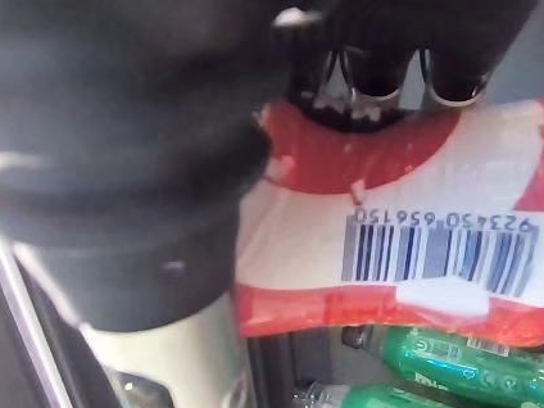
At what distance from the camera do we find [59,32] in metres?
0.040

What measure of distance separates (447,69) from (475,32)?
0.044ft

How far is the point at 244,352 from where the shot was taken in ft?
0.266

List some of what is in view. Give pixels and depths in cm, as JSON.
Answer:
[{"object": "gum tub", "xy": [424, 239], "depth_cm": 8.2}]

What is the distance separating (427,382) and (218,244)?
0.317 meters

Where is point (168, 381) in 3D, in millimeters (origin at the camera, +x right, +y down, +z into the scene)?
(-19, 32, 70)

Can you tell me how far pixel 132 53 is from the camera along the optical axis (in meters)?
0.042

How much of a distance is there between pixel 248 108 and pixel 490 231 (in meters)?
0.058

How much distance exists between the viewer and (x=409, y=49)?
0.078m

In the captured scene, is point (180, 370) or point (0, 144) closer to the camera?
point (0, 144)

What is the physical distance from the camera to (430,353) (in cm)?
30.5

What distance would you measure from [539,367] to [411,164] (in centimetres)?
28.5

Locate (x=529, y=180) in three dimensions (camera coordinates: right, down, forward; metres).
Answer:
(0.054, -0.005, 0.077)

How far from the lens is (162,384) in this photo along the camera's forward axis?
0.070m

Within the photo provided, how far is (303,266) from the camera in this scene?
0.087 m

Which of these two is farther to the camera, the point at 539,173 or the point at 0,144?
the point at 539,173

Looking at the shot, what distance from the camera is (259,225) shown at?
8.8cm
